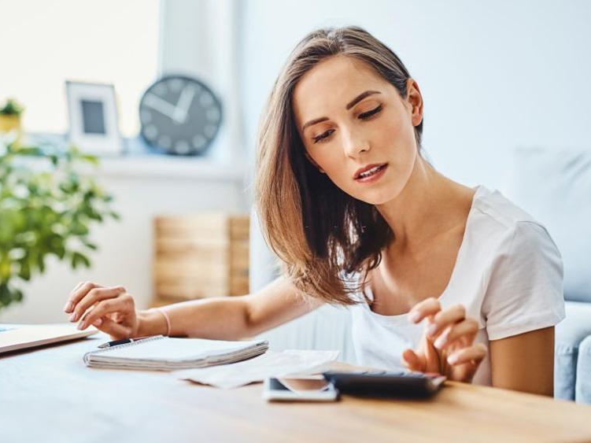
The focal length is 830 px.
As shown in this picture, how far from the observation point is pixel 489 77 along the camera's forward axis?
2.88 m

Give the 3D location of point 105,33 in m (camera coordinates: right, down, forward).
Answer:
(-0.84, -0.83, 3.65)

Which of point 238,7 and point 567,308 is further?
point 238,7

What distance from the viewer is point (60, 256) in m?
2.67

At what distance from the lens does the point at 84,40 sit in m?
3.58

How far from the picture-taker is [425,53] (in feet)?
10.2

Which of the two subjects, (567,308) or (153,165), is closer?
(567,308)

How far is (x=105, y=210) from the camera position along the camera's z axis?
3360 mm

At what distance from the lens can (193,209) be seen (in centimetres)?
377

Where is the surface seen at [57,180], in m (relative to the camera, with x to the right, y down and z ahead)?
(-0.93, -0.16, 3.27)

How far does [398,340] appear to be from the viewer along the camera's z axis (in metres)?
1.27

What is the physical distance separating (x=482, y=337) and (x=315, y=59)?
0.47 m

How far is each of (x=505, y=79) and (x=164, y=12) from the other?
1.74m

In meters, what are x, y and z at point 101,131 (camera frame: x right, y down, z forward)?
(-0.82, -0.38, 3.51)

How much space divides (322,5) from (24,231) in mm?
1613

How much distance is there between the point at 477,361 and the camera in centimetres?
89

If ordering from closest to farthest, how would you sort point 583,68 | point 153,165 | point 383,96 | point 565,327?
1. point 383,96
2. point 565,327
3. point 583,68
4. point 153,165

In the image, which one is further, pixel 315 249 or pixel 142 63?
pixel 142 63

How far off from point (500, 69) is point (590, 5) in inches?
14.8

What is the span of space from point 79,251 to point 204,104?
0.93m

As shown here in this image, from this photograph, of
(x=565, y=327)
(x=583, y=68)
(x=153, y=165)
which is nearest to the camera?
(x=565, y=327)

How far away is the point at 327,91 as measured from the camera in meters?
1.17

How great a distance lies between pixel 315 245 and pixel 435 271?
0.21 metres
